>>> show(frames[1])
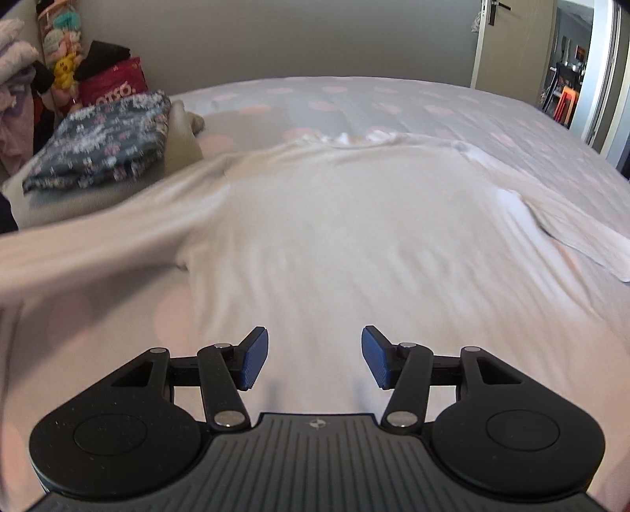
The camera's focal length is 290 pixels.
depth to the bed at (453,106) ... 66.2 cm
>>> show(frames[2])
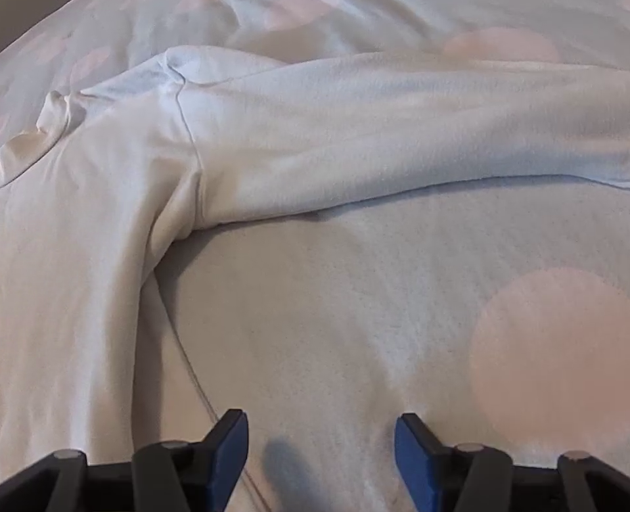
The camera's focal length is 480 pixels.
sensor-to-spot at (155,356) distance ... 21.3 cm
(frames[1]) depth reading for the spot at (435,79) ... 144.9 cm
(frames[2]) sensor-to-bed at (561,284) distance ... 17.2 cm
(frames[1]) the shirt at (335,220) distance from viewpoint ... 31.8 cm
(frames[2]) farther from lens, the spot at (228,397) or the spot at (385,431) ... the spot at (228,397)
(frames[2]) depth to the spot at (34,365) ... 23.9 cm
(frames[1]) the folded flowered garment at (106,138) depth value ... 31.4 cm
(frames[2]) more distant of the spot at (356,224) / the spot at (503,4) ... the spot at (503,4)
